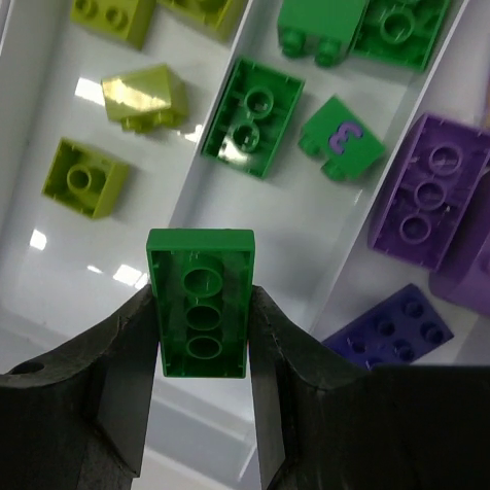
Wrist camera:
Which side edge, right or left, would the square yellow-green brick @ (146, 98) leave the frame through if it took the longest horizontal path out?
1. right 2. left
1
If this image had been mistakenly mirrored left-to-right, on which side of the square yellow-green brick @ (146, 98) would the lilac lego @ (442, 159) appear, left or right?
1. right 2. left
2
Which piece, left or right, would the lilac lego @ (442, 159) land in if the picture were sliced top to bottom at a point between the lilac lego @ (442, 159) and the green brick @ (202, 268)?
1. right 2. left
1
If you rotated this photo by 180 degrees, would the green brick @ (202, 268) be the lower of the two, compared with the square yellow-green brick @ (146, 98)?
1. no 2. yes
1
